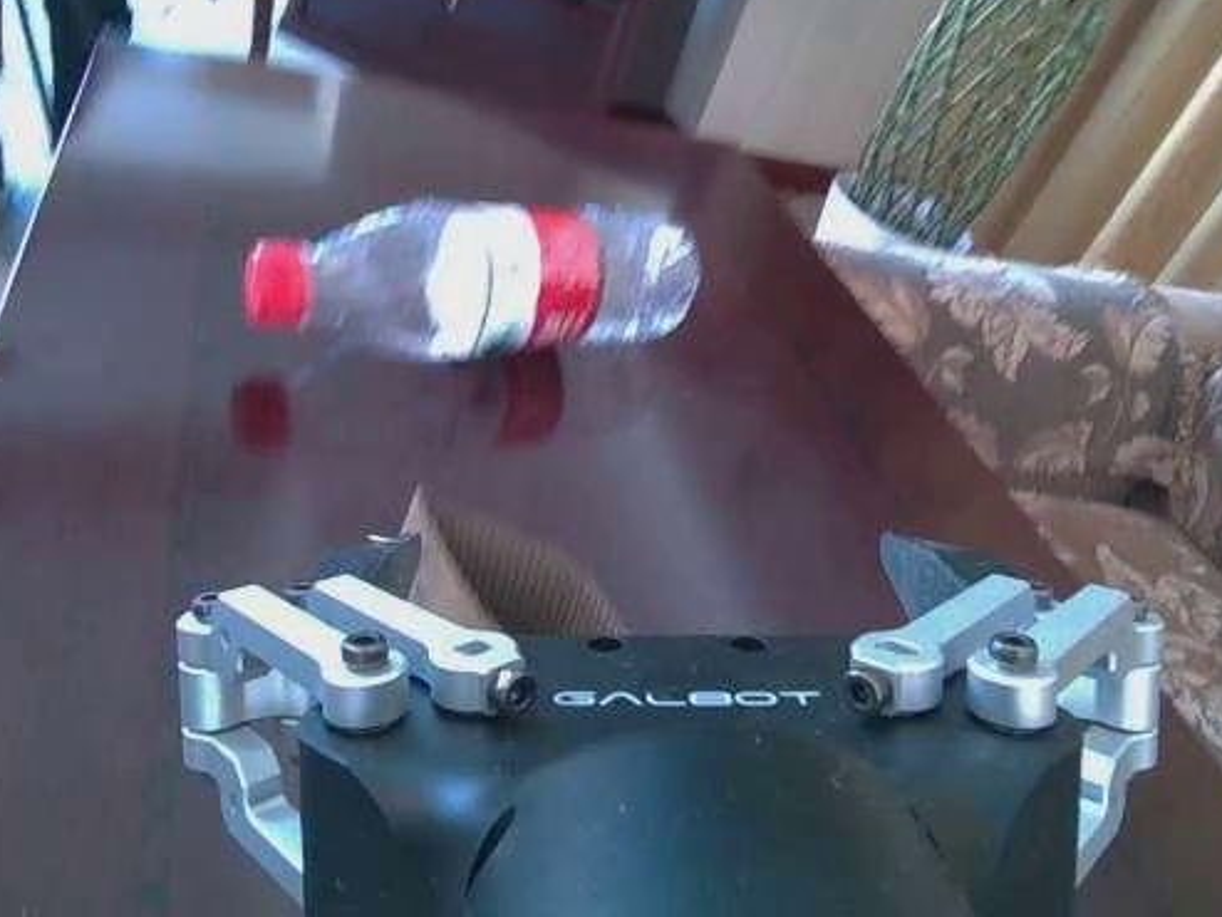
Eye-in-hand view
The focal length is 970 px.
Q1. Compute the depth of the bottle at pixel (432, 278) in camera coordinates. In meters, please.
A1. 0.394 meters

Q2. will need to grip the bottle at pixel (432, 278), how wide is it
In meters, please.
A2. 0.066 meters

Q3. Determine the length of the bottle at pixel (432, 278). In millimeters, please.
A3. 206 millimeters

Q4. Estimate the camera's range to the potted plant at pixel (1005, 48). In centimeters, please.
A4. 184.4 centimeters

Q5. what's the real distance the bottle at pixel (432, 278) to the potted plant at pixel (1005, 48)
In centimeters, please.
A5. 175.1 centimeters

